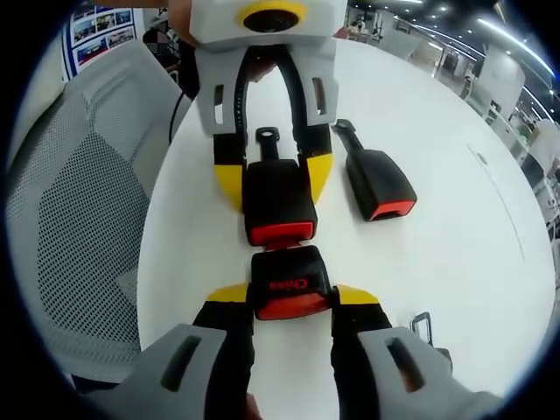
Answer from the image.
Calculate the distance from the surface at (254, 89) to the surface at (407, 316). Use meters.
around 0.403 m
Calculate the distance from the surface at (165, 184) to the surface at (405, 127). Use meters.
around 0.371 m
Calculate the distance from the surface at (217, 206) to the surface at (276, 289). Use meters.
around 0.095 m
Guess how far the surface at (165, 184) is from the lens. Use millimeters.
around 175 mm
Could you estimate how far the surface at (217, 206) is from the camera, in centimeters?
around 16.1 cm
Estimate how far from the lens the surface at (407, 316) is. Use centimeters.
around 10.9 cm
